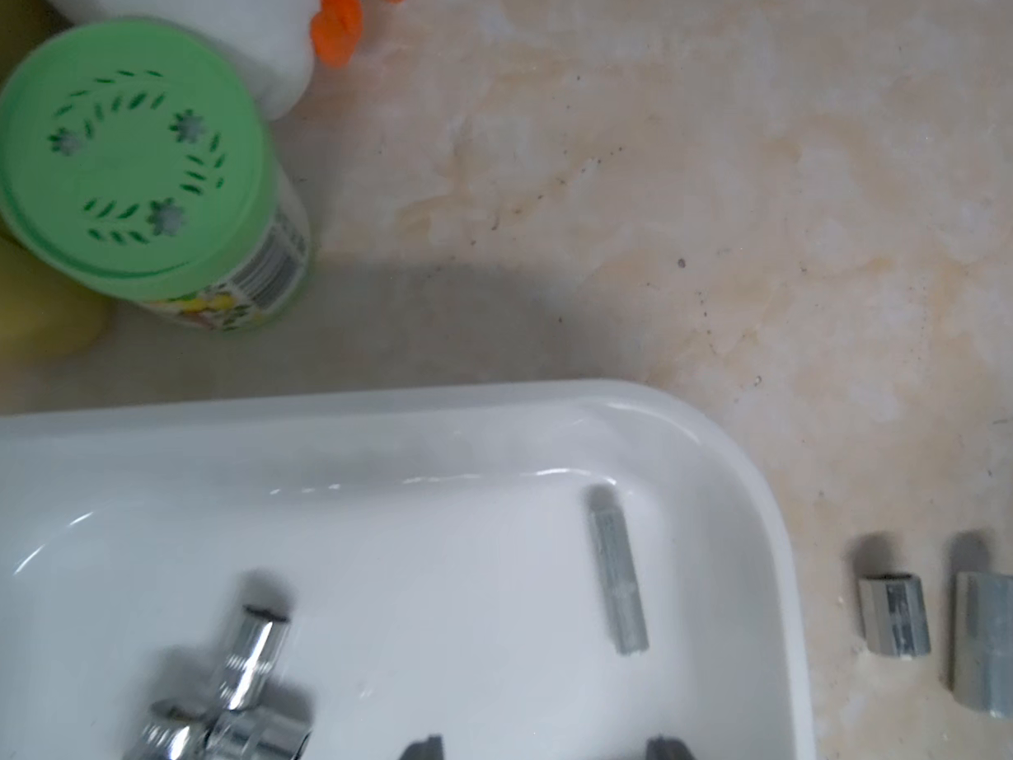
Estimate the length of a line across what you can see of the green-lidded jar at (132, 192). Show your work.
Physical size ≈ 6.7 cm
Opposite edges: (26, 246), (264, 126)
Apparent size = √((264 − 26)² + (246 − 126)²) = 267 px
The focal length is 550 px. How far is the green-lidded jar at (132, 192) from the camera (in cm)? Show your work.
Distance from the camera = focal length × physical size ÷ apparent size = 550 × 6.7 ÷ 267 = 13.8 cm
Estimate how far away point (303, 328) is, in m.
0.198
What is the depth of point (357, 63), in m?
0.208
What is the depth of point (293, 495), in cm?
18.9
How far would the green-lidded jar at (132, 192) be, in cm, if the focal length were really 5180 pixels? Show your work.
Distance from the camera = focal length × physical size ÷ apparent size = 5180 × 6.7 ÷ 267 = 130.0 cm
